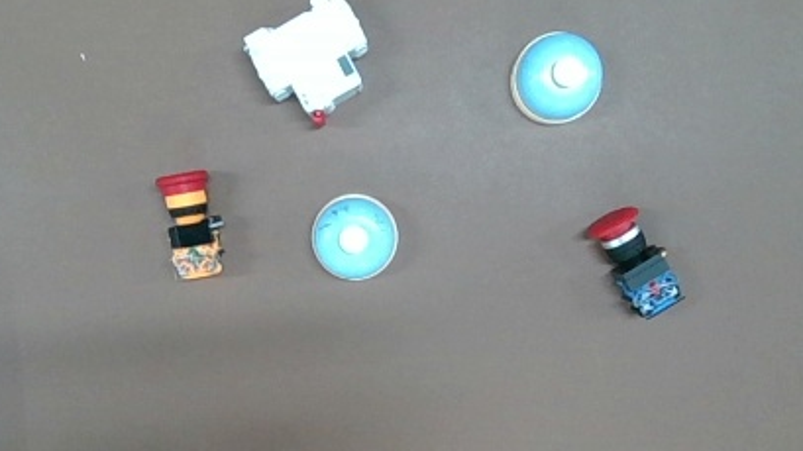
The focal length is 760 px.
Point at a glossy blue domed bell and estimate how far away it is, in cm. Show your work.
Position in the image: (556, 75)
Opposite edges: (511, 77), (601, 77)
Apparent size = 601 − 511 = 90 px
Real size ≈ 6.2 cm
Distance from the camera = focal length × real size ÷ apparent size = 760 × 6.2 ÷ 90 = 52.4 cm
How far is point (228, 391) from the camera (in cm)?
59.5
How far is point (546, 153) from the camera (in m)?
0.562
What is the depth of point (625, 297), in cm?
56.9
